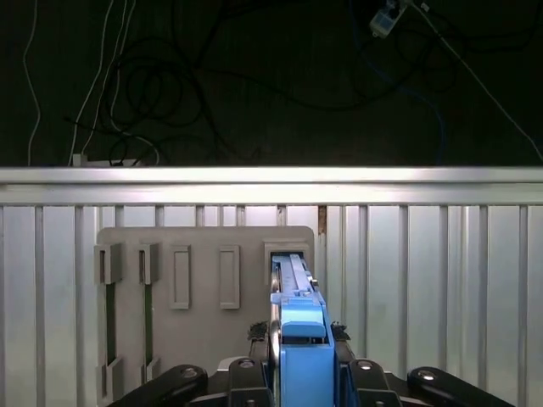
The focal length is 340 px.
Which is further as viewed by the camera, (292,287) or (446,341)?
(446,341)

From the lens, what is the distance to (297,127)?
1.141m

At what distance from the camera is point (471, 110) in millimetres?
1147

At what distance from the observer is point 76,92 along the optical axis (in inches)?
45.67

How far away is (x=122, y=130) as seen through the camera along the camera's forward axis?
3.783ft

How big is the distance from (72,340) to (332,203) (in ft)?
0.948

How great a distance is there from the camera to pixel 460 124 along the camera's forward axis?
1148 millimetres

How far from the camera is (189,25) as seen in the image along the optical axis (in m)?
1.135

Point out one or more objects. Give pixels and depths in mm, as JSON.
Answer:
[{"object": "slatted metal desk", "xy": [424, 281], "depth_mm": 329}, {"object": "blue carrier bracket", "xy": [305, 326], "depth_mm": 136}, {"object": "grey holder plate", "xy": [204, 255], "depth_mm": 319}, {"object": "disk", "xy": [294, 284], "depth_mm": 186}]

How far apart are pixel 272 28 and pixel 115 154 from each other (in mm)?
689

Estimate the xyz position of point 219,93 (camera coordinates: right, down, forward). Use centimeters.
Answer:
(-17.7, -38.8, 114.0)

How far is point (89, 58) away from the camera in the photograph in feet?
3.795

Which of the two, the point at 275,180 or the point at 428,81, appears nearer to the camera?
the point at 275,180

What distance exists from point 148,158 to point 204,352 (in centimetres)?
95.3

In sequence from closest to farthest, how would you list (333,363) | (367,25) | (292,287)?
1. (333,363)
2. (292,287)
3. (367,25)

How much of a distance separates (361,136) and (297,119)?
22.5 centimetres

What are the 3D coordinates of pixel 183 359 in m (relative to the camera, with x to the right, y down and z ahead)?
(-0.085, 0.146, 0.322)

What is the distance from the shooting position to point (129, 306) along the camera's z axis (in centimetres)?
31.9
